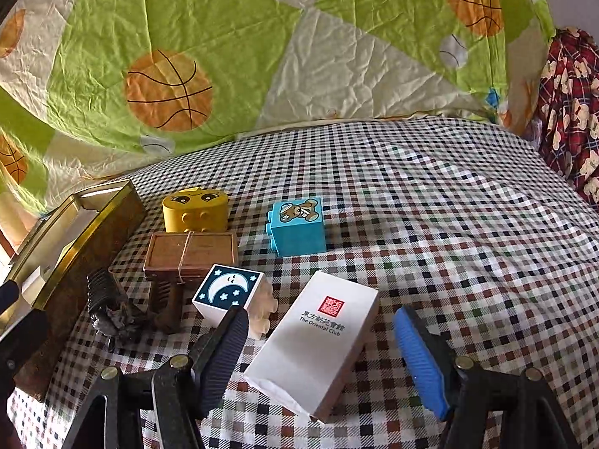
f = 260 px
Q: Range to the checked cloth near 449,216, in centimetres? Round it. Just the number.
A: 22
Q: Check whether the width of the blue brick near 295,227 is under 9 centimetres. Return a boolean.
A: true
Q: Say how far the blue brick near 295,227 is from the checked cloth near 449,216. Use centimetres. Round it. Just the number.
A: 14
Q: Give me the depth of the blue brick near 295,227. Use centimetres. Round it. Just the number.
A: 18
